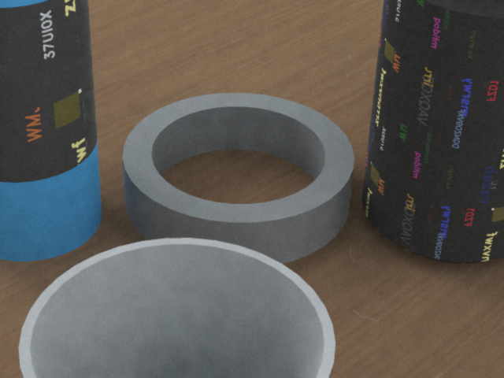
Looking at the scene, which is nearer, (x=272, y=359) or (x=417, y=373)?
(x=272, y=359)

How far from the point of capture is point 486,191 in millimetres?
426

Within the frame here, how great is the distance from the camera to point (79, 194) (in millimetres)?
443

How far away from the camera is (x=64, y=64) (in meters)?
0.41

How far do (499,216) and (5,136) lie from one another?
0.20 meters

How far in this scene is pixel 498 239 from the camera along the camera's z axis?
44.2 cm

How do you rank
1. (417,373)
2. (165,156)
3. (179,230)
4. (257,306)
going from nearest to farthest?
(257,306) < (417,373) < (179,230) < (165,156)

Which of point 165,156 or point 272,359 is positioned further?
point 165,156

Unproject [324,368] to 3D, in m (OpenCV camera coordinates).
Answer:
(0.019, 0.047, 0.286)

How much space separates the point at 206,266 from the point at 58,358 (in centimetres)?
5.2

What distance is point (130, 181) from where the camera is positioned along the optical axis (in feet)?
1.50

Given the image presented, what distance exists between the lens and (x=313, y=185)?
456mm

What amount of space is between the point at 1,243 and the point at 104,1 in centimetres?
24.0

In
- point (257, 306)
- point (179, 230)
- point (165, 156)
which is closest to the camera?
point (257, 306)

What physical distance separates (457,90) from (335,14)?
24.6 centimetres

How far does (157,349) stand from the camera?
343mm

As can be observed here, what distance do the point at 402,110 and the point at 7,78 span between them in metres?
0.15

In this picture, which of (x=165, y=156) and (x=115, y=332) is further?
(x=165, y=156)

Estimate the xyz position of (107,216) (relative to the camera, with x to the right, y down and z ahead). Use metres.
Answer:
(-0.063, 0.012, 0.474)

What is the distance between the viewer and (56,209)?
1.436ft

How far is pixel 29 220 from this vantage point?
1.431 ft

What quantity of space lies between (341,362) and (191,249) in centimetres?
10.5

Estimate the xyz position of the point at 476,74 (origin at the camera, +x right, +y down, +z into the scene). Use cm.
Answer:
(8.2, -4.2, 39.6)
